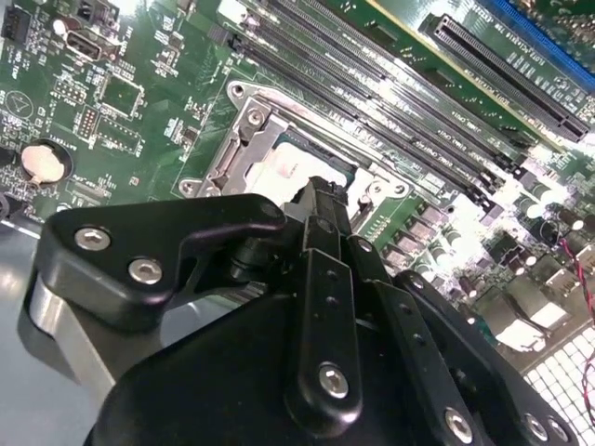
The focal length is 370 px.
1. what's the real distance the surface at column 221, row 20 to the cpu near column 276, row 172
roughly 2.7 inches
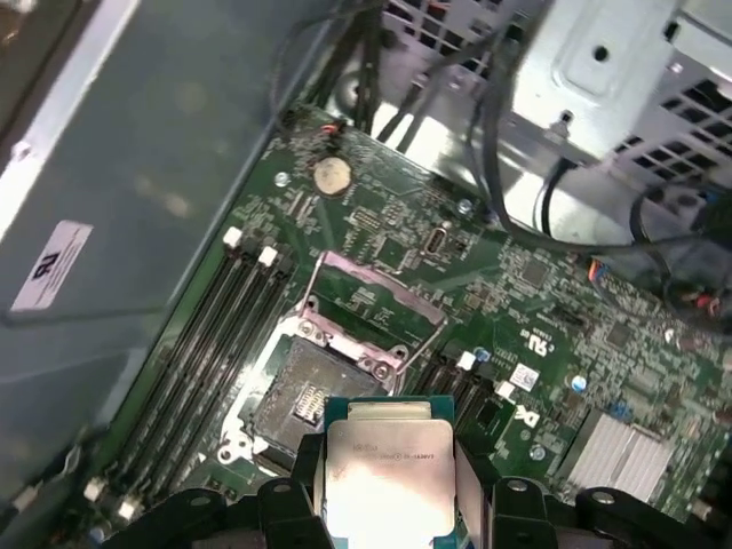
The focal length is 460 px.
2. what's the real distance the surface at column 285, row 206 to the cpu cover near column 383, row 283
roughly 2.7 inches
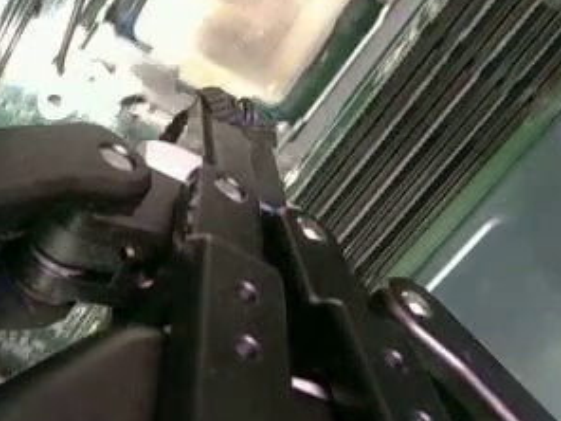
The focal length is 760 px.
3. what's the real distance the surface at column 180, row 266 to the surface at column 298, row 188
roughly 4.7 inches
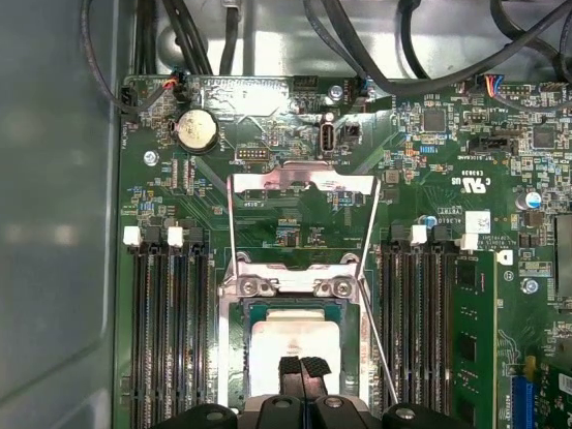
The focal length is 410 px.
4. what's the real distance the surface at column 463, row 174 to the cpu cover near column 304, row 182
roughly 3.3 inches
